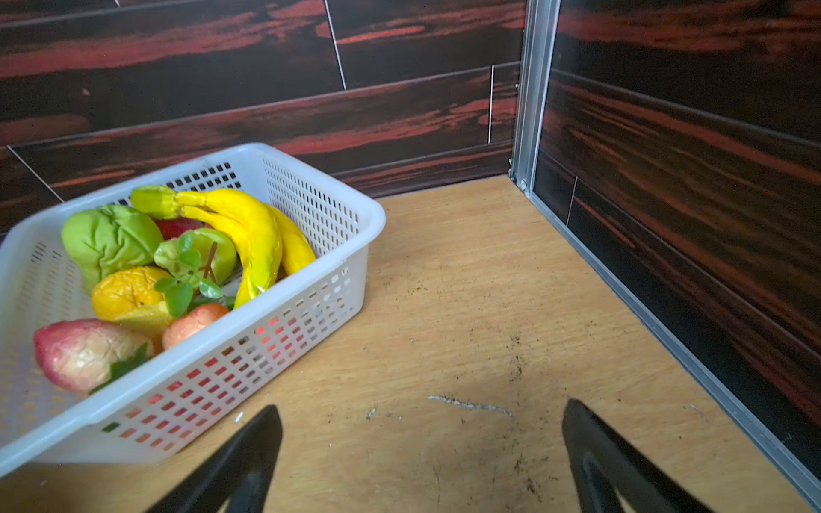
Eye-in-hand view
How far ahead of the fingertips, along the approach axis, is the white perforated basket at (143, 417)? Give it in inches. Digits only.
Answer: 2.0
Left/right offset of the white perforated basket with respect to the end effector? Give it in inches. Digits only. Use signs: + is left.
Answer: 6.4
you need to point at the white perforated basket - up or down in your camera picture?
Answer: down
